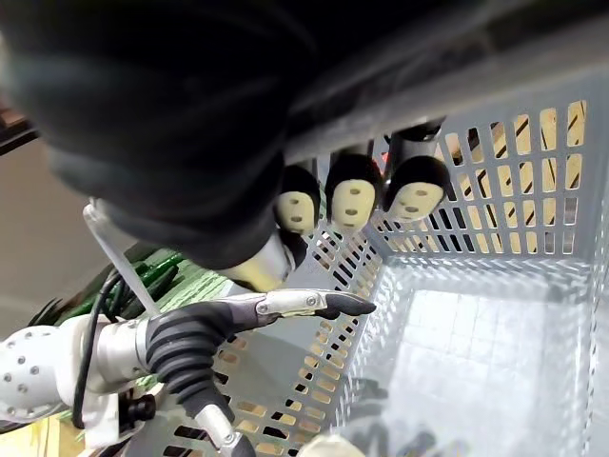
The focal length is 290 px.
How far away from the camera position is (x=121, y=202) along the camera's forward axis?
2.40 inches

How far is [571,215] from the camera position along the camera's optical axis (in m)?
0.255

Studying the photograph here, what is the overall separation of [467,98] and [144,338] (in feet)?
0.758

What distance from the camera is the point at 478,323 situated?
307 mm

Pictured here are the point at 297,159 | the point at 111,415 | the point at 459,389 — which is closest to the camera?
the point at 297,159

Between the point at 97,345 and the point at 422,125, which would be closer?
the point at 422,125

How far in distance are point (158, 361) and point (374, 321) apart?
0.259 m

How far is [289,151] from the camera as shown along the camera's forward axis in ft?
0.221

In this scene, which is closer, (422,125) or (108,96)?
(108,96)

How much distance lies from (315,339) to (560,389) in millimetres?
223

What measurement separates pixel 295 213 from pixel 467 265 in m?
0.323

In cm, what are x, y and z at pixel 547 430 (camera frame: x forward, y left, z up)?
(23.7, -21.0, -16.1)

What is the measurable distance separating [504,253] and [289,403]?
28.3cm

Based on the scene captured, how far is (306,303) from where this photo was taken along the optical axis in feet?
0.772

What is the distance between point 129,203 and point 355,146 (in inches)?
2.36

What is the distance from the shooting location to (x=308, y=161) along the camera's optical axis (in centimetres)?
8.3

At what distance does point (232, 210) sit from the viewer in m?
0.069

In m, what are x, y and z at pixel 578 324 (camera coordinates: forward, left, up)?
(0.264, -0.261, -0.079)

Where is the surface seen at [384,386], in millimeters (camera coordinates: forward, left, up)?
(322, -97, -164)

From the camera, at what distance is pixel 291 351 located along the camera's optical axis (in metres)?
0.294

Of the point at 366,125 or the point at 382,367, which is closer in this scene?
the point at 366,125

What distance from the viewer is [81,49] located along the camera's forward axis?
1.67 inches

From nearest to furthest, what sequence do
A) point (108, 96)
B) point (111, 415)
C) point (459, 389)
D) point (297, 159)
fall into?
point (108, 96)
point (297, 159)
point (111, 415)
point (459, 389)
